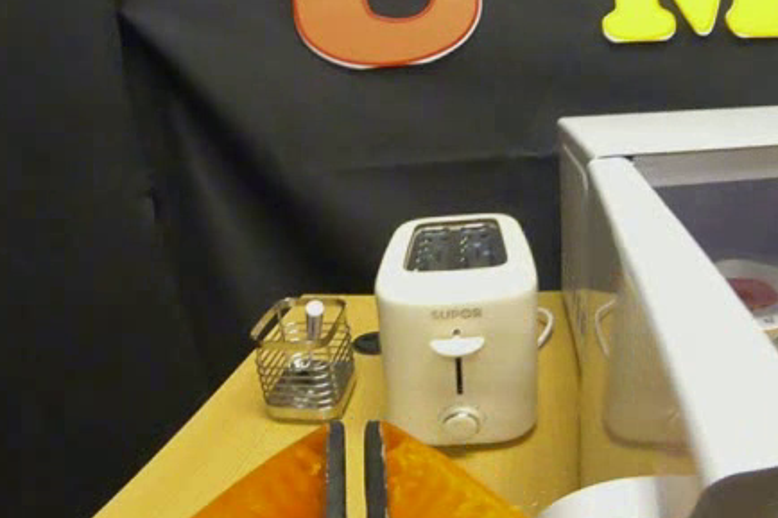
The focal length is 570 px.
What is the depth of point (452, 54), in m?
0.725
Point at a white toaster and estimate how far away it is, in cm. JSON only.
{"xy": [458, 328], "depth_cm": 36.5}
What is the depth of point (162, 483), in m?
0.359
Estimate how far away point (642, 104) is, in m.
0.707
